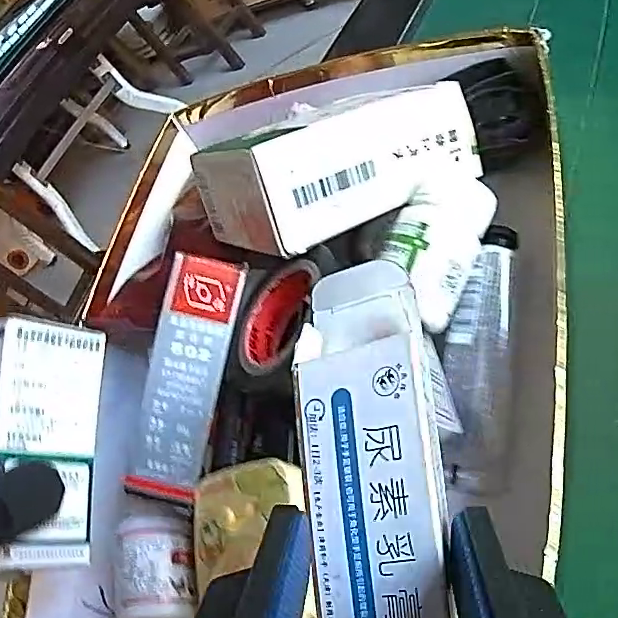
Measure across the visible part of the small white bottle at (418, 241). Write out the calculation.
True size ≈ 3.3 cm
Edges: (388, 229), (473, 264)
Size in the image = √((473 - 388)² + (264 - 229)²) = 92 px
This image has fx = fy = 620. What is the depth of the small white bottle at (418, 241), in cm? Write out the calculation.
Distance from the camera = focal length × true size / size in the image = 620 × 3.3 / 92 = 22.2 cm
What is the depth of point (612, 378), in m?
0.209
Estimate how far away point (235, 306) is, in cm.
20.9
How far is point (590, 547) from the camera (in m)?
0.188
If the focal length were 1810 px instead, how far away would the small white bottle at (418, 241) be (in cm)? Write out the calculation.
Distance from the camera = focal length × true size / size in the image = 1810 × 3.3 / 92 = 64.9 cm
